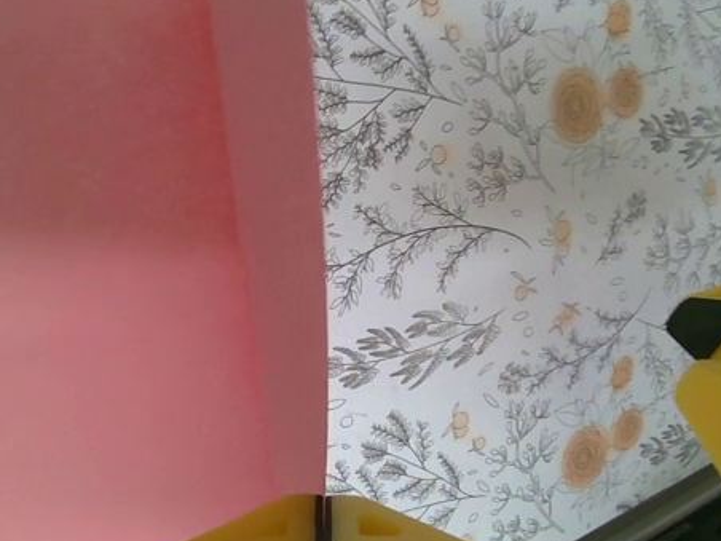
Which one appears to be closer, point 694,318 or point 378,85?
point 694,318

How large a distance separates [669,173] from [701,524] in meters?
0.249

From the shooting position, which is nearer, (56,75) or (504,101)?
(56,75)

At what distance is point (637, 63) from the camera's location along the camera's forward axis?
36.4cm

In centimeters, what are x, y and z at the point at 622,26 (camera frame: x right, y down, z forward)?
(14.2, -13.2, 35.4)

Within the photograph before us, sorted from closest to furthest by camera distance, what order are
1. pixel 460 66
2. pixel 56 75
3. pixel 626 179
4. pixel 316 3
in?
pixel 56 75 < pixel 316 3 < pixel 460 66 < pixel 626 179

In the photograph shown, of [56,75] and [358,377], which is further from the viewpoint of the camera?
[358,377]

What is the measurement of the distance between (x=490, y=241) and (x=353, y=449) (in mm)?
123

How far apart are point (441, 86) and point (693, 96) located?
197 millimetres

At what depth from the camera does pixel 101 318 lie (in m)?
0.186

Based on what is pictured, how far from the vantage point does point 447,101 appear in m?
0.294

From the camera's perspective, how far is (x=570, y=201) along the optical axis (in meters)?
0.346

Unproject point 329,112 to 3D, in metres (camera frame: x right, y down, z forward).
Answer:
(-0.013, -0.065, 0.260)

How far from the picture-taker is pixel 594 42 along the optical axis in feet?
1.126

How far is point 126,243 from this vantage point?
0.609 feet

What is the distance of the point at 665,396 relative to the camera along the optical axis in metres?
0.417

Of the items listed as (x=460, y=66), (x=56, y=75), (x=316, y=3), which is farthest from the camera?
(x=460, y=66)

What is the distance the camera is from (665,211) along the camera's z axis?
39.3 centimetres

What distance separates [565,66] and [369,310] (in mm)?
168

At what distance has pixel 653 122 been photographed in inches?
14.87

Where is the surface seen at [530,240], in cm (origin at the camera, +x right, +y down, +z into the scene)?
(8.8, -1.5, 33.2)

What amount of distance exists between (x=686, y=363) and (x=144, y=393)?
1.208ft

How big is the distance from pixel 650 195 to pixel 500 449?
177mm
